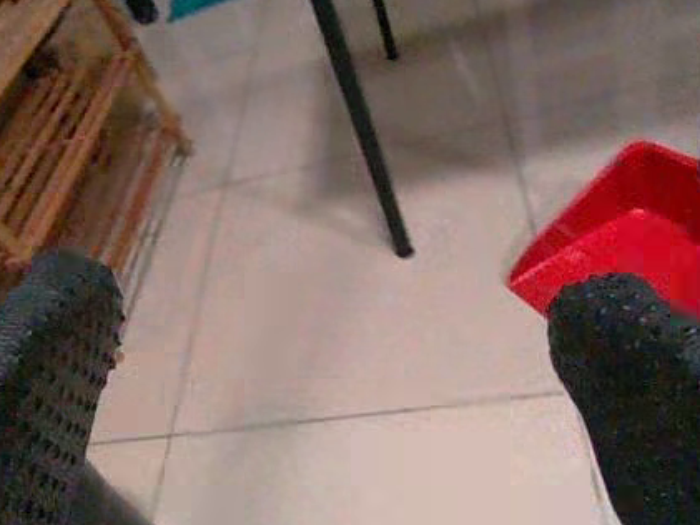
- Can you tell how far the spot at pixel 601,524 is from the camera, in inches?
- Around 29.8 inches.
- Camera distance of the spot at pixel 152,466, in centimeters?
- Roughly 96.1 centimeters from the viewpoint.
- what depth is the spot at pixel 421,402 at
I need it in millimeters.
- Approximately 908 millimeters.
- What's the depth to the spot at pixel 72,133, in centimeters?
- It's 120.4 centimeters away.
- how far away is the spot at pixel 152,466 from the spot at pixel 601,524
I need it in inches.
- They're about 23.5 inches apart.
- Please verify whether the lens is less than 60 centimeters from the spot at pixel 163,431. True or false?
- False
